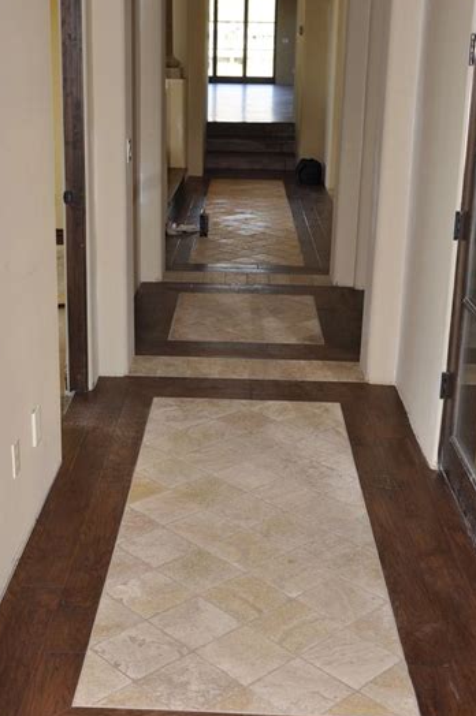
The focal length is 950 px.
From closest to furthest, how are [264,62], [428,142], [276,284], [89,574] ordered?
[89,574], [428,142], [276,284], [264,62]

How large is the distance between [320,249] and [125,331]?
3.40 meters

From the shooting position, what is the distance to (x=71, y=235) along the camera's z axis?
4.57 metres

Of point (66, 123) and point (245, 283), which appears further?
point (245, 283)

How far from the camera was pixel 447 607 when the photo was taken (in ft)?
10.2

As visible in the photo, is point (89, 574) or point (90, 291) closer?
point (89, 574)

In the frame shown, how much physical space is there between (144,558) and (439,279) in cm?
172

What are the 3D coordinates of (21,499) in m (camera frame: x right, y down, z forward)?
(-0.76, 0.50, 3.34)

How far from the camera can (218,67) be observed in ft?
70.0

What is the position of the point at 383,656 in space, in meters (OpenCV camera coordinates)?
(0.43, 0.88, 2.85)

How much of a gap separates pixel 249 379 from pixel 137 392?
2.07 feet

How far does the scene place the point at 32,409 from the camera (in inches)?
135

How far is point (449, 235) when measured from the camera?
153 inches

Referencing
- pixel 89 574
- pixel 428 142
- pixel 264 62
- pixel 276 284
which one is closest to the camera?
pixel 89 574

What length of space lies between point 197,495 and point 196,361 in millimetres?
1616

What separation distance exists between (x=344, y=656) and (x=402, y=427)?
184 centimetres

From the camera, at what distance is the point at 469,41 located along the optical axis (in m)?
3.61

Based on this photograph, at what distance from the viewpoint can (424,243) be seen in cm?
436

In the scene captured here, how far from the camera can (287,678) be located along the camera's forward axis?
2.74 meters

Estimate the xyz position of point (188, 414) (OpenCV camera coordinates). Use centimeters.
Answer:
(-24, 27, 462)

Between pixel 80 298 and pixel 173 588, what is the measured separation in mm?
1930

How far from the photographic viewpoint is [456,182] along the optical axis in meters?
3.79

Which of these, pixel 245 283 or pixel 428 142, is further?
pixel 245 283
